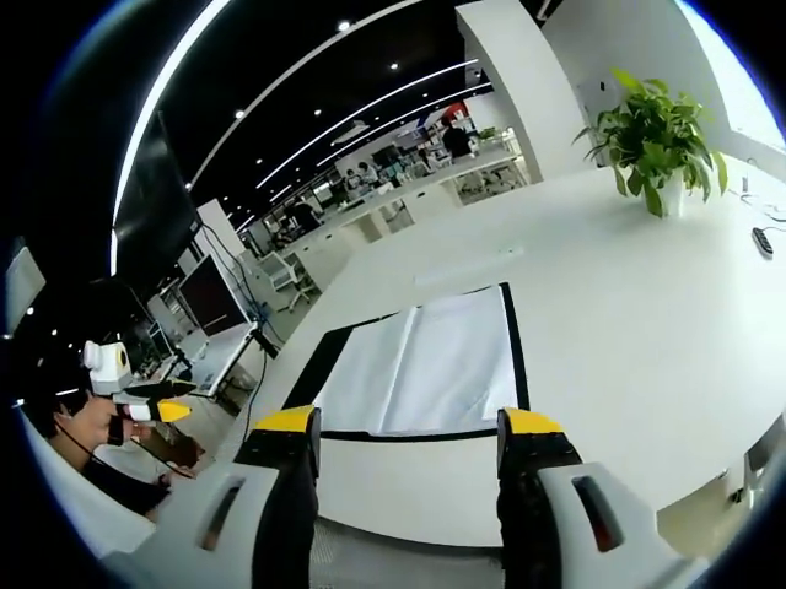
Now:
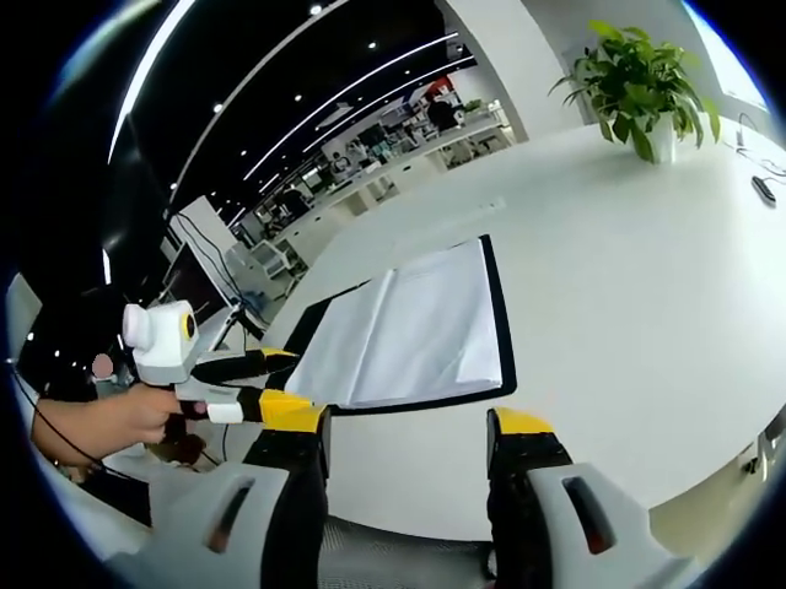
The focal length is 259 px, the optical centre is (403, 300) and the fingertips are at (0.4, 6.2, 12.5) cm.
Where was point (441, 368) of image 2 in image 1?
[468, 406]
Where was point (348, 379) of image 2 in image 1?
[377, 410]
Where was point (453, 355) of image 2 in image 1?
[479, 395]
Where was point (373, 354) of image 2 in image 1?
[402, 388]
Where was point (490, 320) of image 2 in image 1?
[511, 366]
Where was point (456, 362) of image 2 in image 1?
[482, 402]
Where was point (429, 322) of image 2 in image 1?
[455, 363]
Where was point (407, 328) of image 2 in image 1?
[434, 367]
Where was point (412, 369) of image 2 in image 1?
[440, 406]
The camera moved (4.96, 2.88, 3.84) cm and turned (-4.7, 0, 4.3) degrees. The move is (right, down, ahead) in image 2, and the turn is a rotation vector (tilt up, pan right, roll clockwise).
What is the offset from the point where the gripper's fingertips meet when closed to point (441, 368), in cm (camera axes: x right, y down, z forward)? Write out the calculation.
In image 1: (468, 406)
Lens distortion: too large to triangulate
Depth ≈ 27.4 cm
Right of the camera ≈ 4.1 cm
Down from the camera ≈ 7.5 cm
Offset = (right, down, depth) - fingertips = (4.1, 7.5, 27.4) - (0.4, 6.2, 12.5) = (3.7, 1.3, 14.9) cm
Is that point where the fingertips would close? no
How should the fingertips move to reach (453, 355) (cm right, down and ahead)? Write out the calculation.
In image 1: (479, 395)
Lens distortion: too large to triangulate
Depth ≈ 27.9 cm
Right of the camera ≈ 5.5 cm
Down from the camera ≈ 6.1 cm
Offset = (right, down, depth) - fingertips = (5.5, 6.1, 27.9) - (0.4, 6.2, 12.5) = (5.1, -0.1, 15.4) cm
Is that point where the fingertips would close? no
